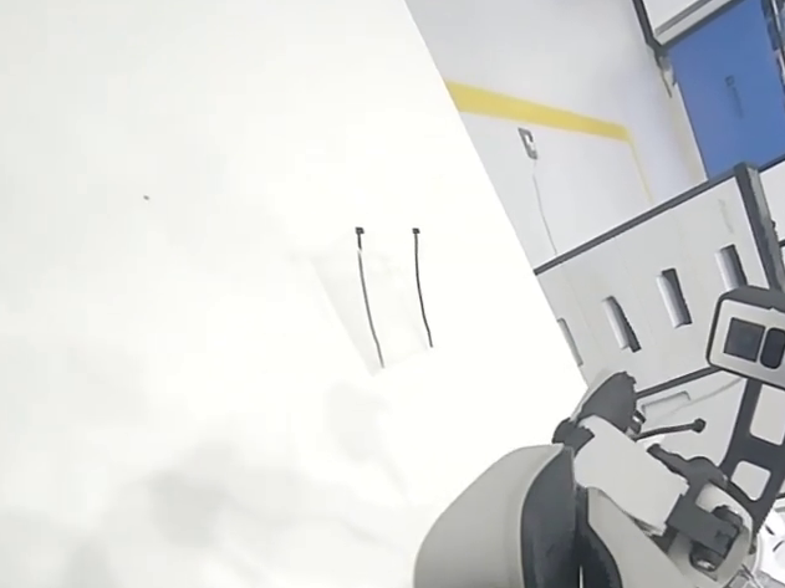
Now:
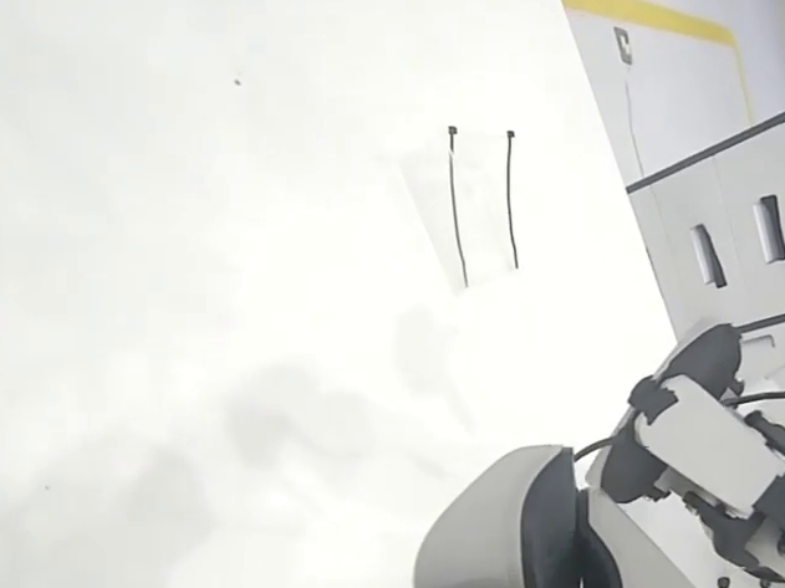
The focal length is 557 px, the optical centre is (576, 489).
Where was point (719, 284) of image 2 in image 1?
[634, 347]
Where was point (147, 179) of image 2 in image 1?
[59, 282]
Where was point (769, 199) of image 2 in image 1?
[669, 272]
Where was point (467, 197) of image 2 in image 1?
[379, 283]
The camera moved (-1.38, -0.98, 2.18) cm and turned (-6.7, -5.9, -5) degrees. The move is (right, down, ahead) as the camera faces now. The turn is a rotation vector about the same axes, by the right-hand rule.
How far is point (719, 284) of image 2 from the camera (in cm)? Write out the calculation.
Match in image 1: (634, 347)
Lens distortion: small
Corrected for the turn = (634, 347) rotated by (6.7, 5.9, 5) degrees = (712, 281)
Disparity in x = 712 - 719 = -7 px, too small to triangulate
Depth by eye ~ 117.1 cm
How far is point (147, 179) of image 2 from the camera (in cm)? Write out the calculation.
Match in image 1: (59, 282)
Lens distortion: small
Corrected for the turn = (59, 282) rotated by (6.7, 5.9, 5) degrees = (154, 184)
Disparity in x = 154 - 147 = 7 px, too small to triangulate
Depth by eye ~ 25.0 cm
